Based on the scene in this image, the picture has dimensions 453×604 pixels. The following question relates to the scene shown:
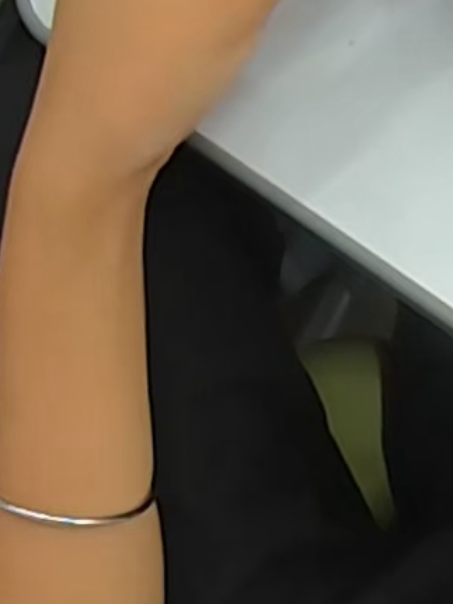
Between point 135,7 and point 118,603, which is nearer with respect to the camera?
point 135,7

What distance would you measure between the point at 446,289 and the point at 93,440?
122mm

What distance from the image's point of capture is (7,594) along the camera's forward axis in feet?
0.996

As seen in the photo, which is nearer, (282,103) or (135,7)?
(135,7)

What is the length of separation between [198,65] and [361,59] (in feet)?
0.238

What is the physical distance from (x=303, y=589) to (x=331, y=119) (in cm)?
21.6

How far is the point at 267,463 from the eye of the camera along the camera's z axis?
14.98 inches

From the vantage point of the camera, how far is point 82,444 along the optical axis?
28.5 centimetres

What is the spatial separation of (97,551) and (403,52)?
0.192 meters

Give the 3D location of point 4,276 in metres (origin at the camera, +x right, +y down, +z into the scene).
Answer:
(-0.067, -0.008, 0.271)

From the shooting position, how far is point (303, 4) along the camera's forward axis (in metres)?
0.290

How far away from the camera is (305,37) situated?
0.289 m

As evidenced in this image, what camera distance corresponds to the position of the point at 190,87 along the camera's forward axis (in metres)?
0.238

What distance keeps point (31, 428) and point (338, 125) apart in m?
0.135

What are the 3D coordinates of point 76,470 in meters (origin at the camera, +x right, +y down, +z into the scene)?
(-0.048, 0.054, 0.285)

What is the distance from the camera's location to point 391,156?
0.285 m

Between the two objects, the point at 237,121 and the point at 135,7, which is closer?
the point at 135,7

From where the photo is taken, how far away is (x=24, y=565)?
0.982 ft

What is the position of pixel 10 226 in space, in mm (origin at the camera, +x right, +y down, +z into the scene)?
(-64, -22, 266)

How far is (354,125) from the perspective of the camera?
0.286 metres
